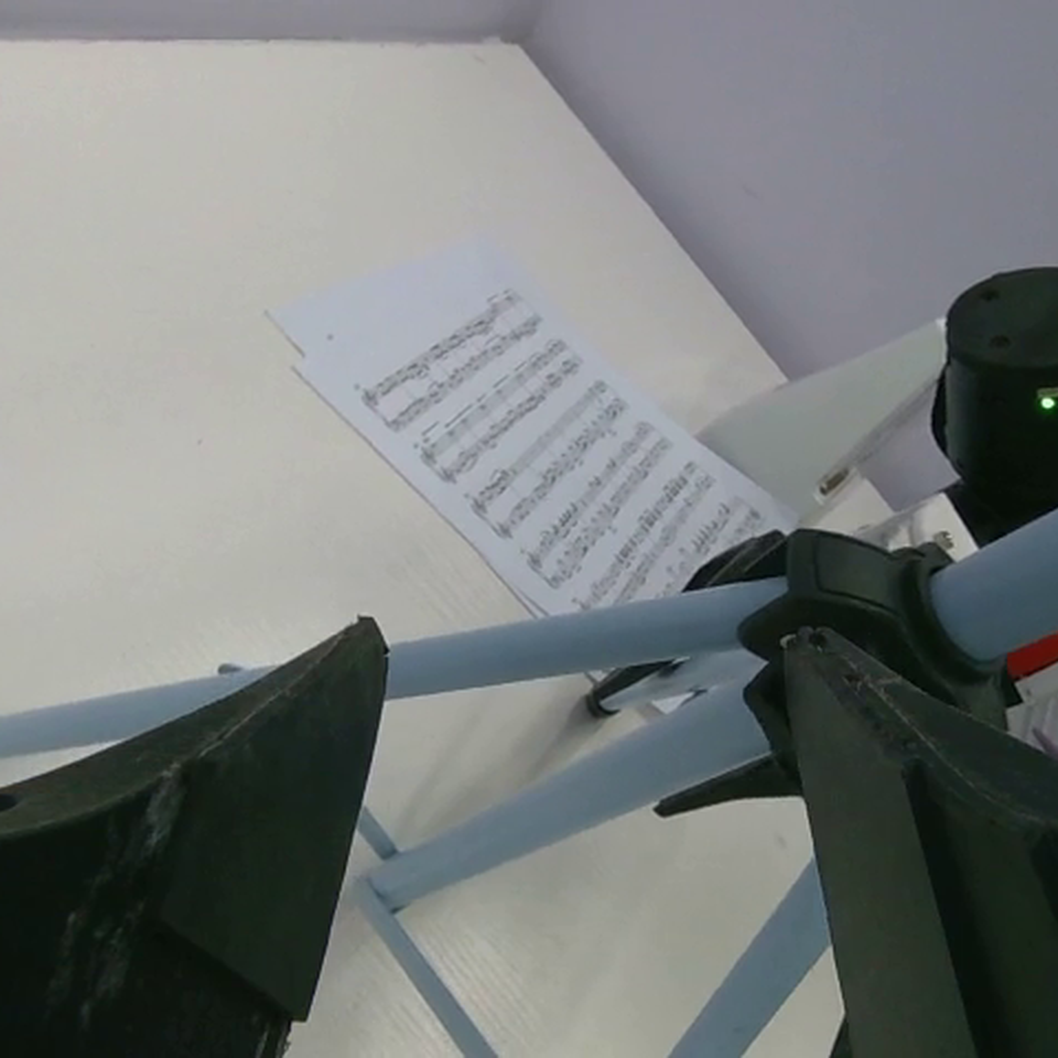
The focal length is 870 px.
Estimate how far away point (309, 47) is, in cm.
60.7
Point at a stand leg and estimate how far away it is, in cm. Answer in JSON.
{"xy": [710, 737], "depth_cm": 21.0}
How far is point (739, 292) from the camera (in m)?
0.824
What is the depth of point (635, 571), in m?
0.557
